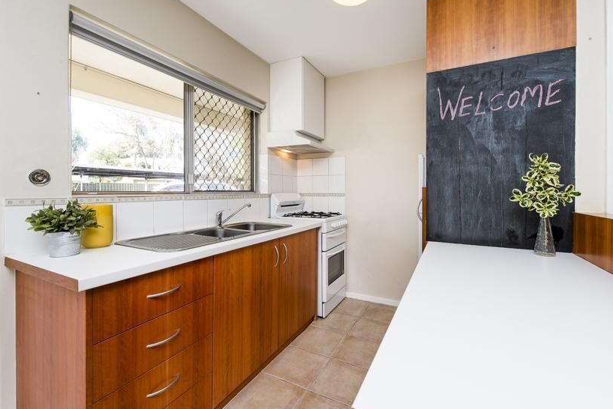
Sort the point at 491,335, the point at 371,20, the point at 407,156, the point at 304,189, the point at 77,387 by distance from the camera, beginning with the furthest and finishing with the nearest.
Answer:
the point at 304,189 → the point at 407,156 → the point at 371,20 → the point at 77,387 → the point at 491,335

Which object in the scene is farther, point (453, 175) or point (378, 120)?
point (378, 120)

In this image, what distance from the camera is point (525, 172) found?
1.23m

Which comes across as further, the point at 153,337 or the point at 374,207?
the point at 374,207

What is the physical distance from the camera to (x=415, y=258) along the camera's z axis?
2692mm

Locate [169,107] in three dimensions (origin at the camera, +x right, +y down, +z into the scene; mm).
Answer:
(-994, -712, 2029)

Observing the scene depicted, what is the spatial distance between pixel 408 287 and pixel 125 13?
201 centimetres

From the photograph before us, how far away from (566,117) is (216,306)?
73.5 inches

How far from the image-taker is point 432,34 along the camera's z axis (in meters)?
1.40

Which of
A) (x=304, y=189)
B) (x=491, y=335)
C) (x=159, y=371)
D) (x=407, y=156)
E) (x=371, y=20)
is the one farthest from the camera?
(x=304, y=189)

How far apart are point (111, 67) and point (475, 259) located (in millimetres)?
2160

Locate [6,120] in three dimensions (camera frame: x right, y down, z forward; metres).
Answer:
(-1.25, -0.35, 1.18)

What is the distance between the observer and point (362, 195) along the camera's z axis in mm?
2923

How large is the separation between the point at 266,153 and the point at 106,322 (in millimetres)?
1971

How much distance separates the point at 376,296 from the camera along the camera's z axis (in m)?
2.89

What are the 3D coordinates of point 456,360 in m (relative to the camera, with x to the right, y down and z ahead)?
(0.24, 0.25, 0.45)

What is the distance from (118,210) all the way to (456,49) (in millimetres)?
1988

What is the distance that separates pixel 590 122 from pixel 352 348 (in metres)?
1.94

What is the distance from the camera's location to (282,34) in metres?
2.21

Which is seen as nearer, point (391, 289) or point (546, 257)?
point (546, 257)

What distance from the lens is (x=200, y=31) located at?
6.56 feet

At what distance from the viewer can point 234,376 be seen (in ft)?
5.24

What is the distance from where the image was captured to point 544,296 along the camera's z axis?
2.31 feet
